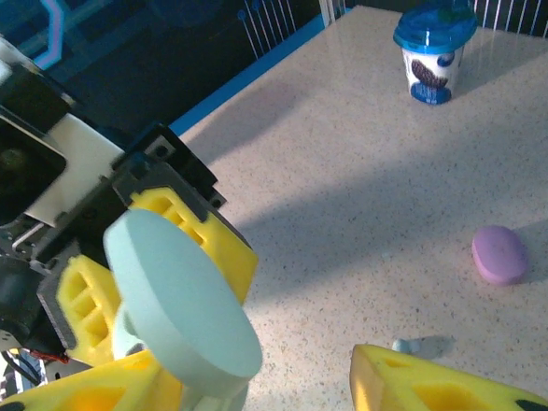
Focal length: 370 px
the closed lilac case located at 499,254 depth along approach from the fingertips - 22.9 centimeters
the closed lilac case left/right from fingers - 22.5 centimeters right
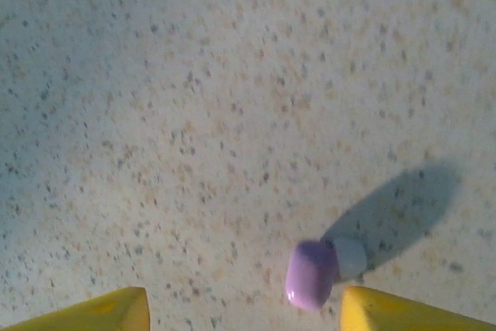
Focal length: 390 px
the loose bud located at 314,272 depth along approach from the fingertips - 2.6 centimeters
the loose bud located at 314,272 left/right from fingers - 2.3 centimeters right
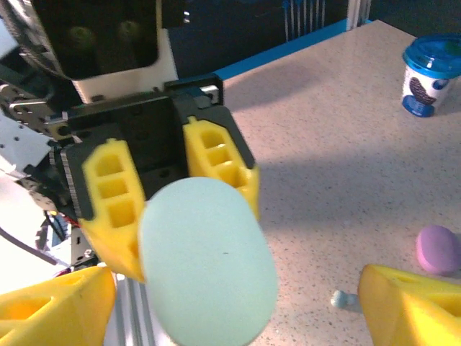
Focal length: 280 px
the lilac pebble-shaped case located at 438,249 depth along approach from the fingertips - 19.0 centimeters
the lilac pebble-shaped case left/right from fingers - 24.2 centimeters right
